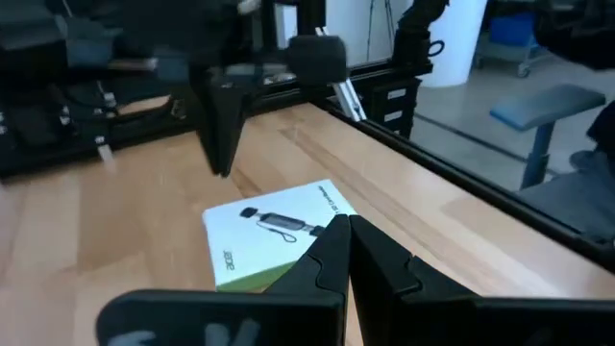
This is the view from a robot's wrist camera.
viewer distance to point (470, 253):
24 cm
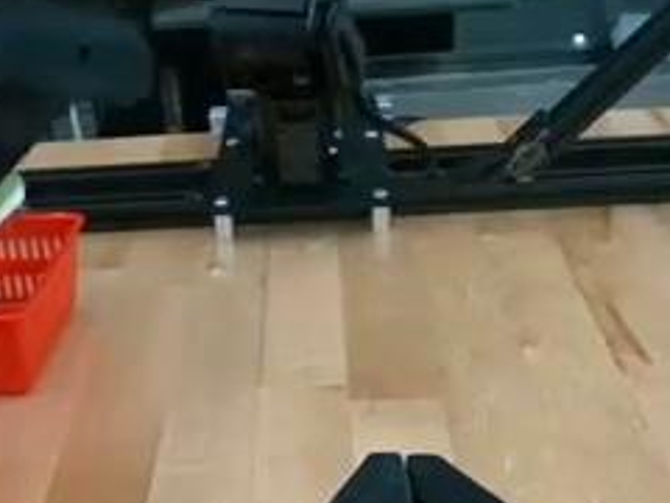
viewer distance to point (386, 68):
96 cm
